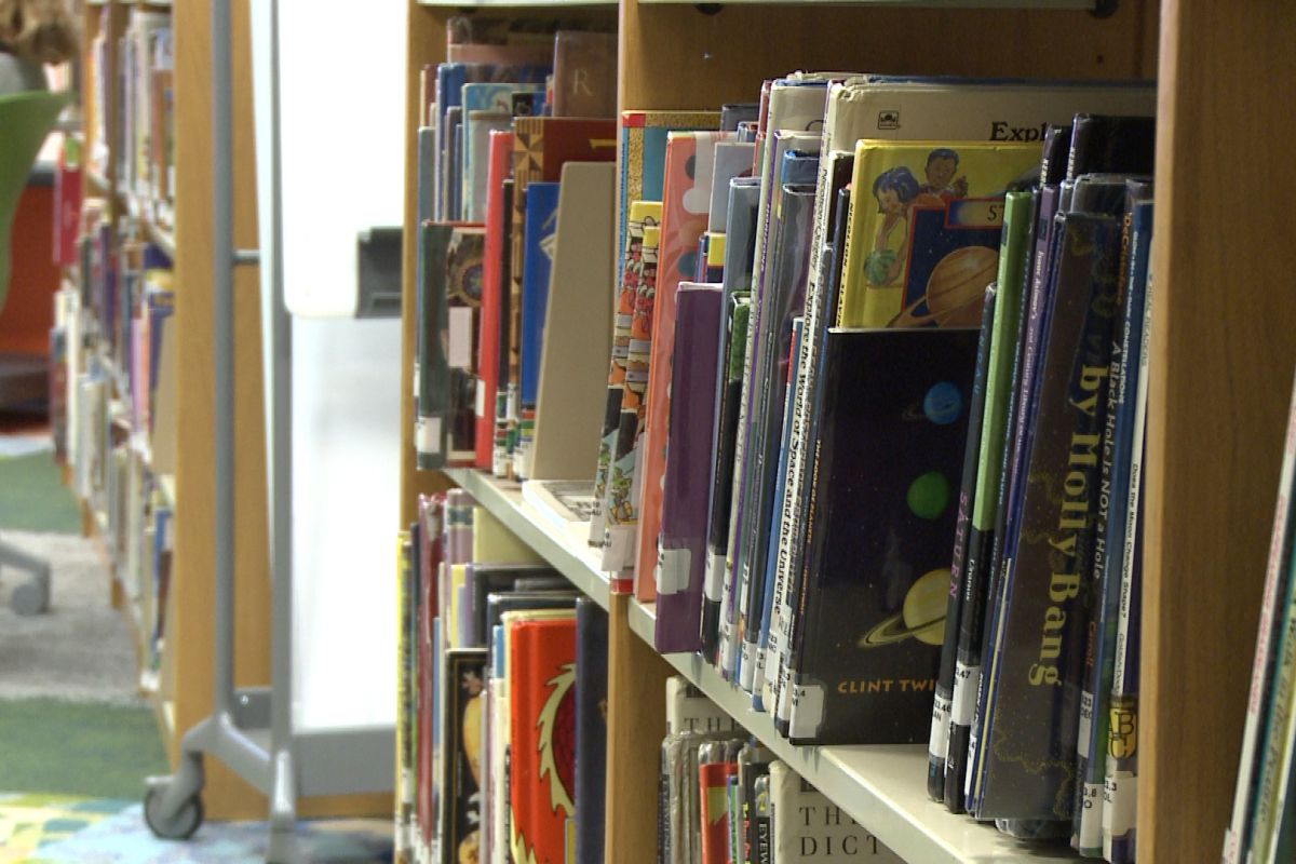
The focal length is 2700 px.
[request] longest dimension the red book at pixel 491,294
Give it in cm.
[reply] 25.7 centimetres.
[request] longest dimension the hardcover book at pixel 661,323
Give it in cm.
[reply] 28.7 centimetres.
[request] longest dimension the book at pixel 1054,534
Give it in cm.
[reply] 29.3 centimetres.
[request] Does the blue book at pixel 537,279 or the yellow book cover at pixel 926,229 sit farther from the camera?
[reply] The blue book.
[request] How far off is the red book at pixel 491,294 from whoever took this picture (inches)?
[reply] 81.8 inches.
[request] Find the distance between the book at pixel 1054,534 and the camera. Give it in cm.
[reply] 131.8 centimetres.
